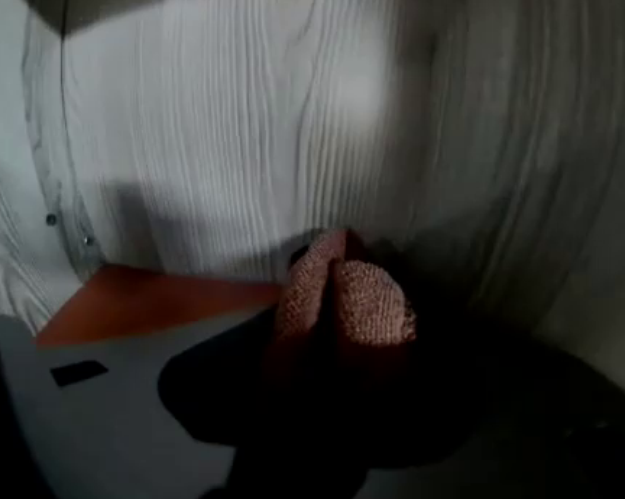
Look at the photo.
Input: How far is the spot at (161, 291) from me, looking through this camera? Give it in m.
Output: Roughly 0.151 meters
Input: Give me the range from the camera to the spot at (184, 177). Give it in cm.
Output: Roughly 11.7 centimeters
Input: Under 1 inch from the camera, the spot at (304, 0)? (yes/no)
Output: No
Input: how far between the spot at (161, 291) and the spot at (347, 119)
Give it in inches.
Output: Roughly 6.9 inches
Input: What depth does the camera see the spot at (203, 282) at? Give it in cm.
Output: Roughly 16.1 centimeters
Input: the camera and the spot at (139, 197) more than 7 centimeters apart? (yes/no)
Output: Yes
